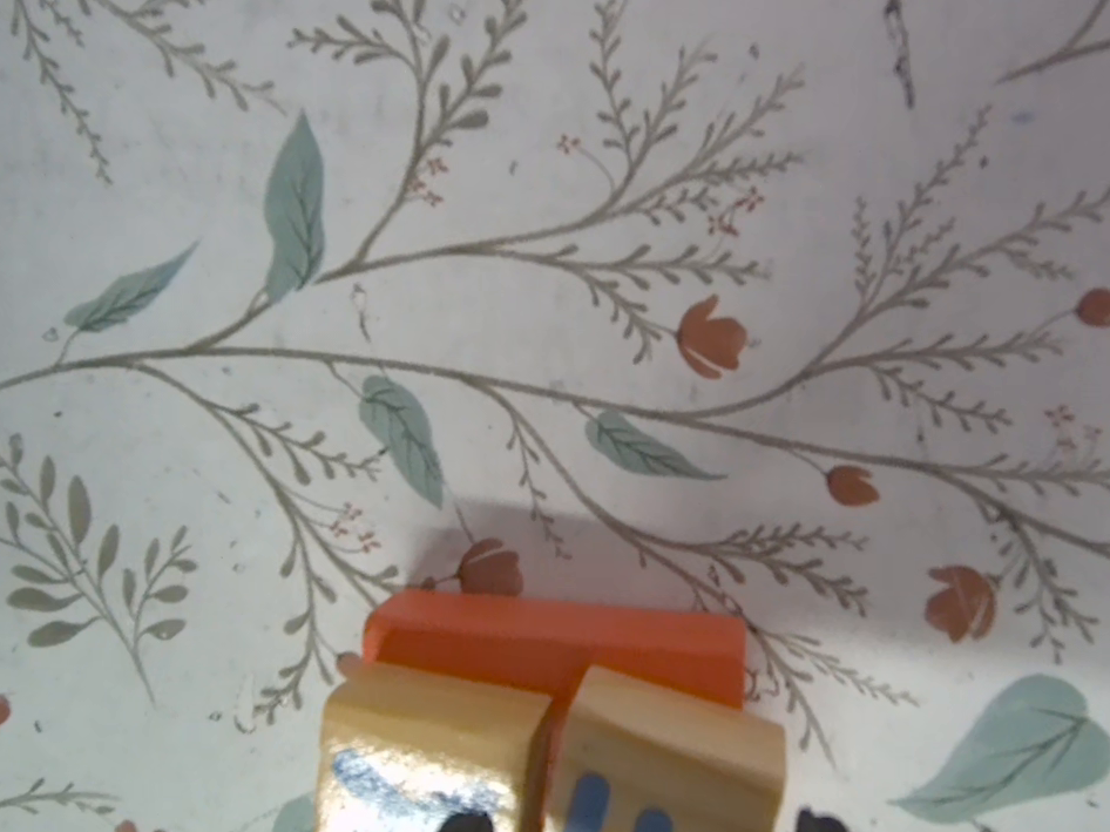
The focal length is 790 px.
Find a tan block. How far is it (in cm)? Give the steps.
Position in the image: (435, 746)
Opposite edges: (320, 780), (537, 813)
Span in the image = sqrt((537 - 320)^2 + (813 - 780)^2) = 219 px
Actual span ≈ 3.1 cm
Depth = focal length * actual span / span in the image = 790 * 3.1 / 219 = 11.2 cm
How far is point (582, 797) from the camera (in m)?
0.105
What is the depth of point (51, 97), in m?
0.138
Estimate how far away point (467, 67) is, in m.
0.128
